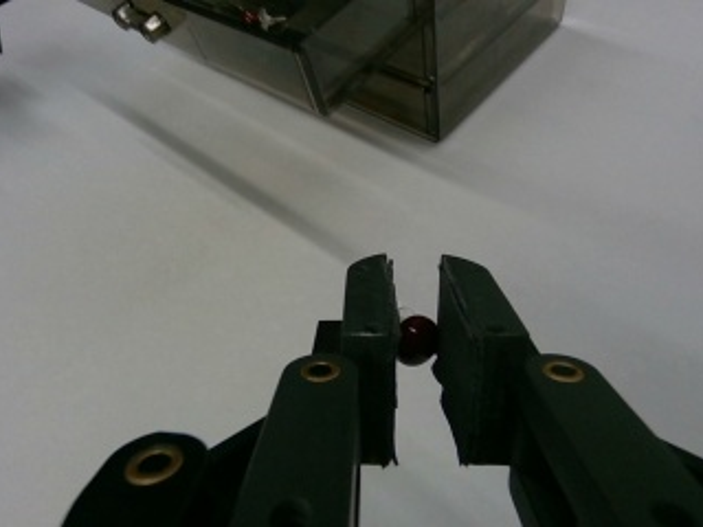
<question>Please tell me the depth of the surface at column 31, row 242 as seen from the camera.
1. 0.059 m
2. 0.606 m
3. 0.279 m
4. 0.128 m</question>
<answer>3</answer>
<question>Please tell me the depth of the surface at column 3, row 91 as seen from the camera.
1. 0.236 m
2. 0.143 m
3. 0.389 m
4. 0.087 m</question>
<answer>3</answer>
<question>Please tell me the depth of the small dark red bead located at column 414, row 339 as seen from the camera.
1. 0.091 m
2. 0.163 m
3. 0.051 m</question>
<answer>1</answer>
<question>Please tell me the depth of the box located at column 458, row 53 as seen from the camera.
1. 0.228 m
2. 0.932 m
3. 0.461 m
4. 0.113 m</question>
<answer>1</answer>
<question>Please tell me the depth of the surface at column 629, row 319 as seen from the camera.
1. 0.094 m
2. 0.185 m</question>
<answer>2</answer>
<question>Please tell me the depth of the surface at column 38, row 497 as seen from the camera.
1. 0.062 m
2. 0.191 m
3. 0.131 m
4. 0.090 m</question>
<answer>2</answer>
